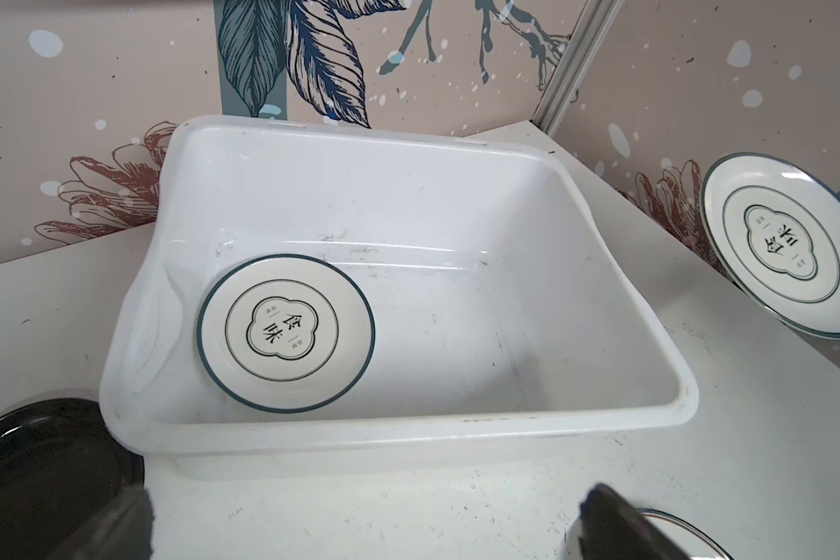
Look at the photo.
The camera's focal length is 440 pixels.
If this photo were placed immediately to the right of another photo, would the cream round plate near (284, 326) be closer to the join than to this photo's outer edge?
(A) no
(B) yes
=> B
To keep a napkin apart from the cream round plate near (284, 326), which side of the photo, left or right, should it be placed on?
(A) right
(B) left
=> A
